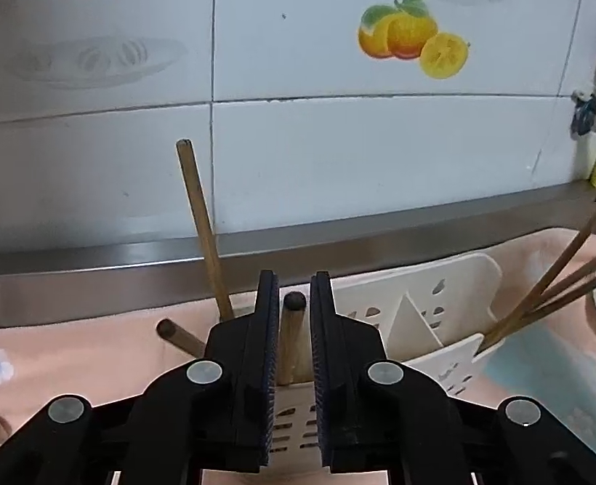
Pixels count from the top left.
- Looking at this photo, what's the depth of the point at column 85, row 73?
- Looks like 240 millimetres.
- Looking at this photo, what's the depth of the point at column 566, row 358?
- Looks like 405 millimetres.
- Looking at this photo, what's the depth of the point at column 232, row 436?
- Looks like 71 millimetres.
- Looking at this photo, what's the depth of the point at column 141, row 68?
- Looks like 250 millimetres.
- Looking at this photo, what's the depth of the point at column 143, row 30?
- Looks like 235 millimetres.
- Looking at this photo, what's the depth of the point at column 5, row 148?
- Looks like 251 millimetres.
